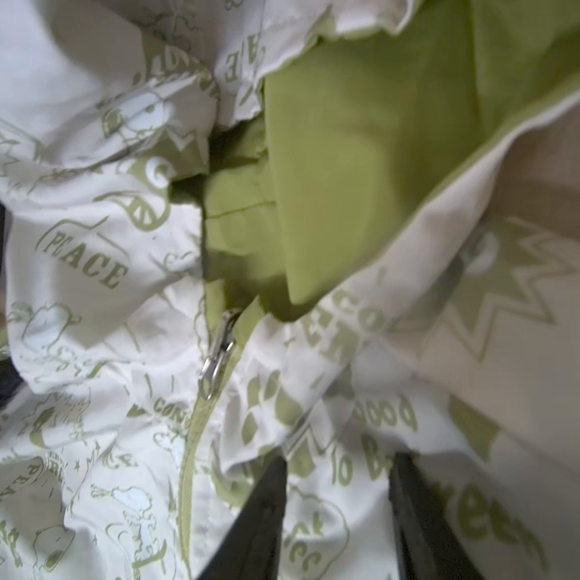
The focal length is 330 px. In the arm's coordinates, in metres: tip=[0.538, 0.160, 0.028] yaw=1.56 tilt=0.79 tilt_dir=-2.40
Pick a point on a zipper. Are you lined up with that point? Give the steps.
Zipper: at (214, 375)
Going straight down, the gripper lands at: (340, 473)
Gap right in the picture ≈ -0.051 m
Gap up in the picture ≈ 0.022 m
Picture right, in the arm's axes = (cos(yaw), sin(yaw)) = (cos(1.56), sin(1.56)) = (0.011, 1.000)
Picture up, in the arm's axes = (-sin(yaw), cos(yaw)) = (-1.000, 0.011)
Move = gap right × picture right + gap up × picture up = -0.051 × (0.011, 1.000) + 0.022 × (-1.000, 0.011) = (-0.023, -0.051) m
Target = tip + move = (0.538, 0.160) + (-0.023, -0.051) = (0.515, 0.109) m
Length of the move = √((-0.023)² + (-0.051)²) = 0.056 m
Lined up (within 0.02 m)? 0.056 ≥ 0.02, so no
